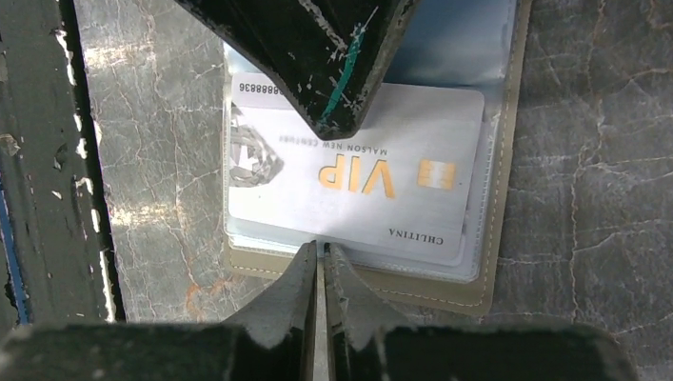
Operator: Determine whether point column 401, row 54 is positioned at a distance of less than 90 millimeters from the camera. Yes or no?
Robot: no
Operator: What depth would a depth sensor at the camera report for the grey marbled tabletop @ column 618, row 222?
Robot: Looking through the camera, the grey marbled tabletop @ column 618, row 222 is about 131 millimeters away.
Operator: Please report the distance between the lens and the silvery-white rectangular credit card @ column 399, row 155.
Robot: The camera sees the silvery-white rectangular credit card @ column 399, row 155 at a depth of 142 millimeters.
Operator: Need to know if point column 551, row 78 is further from the camera than point column 189, row 230. Yes or no?
Robot: no
Operator: please estimate depth for the small olive-grey folding card holder @ column 500, row 165
Robot: In this image, the depth of the small olive-grey folding card holder @ column 500, row 165 is roughly 138 millimeters.
